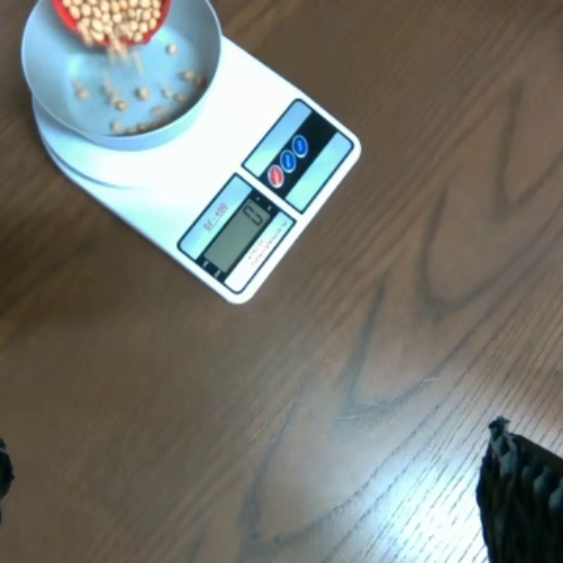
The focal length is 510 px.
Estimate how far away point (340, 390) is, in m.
0.356
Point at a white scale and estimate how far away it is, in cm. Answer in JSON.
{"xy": [221, 194], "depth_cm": 35.4}
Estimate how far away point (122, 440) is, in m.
0.345
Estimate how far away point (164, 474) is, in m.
0.342
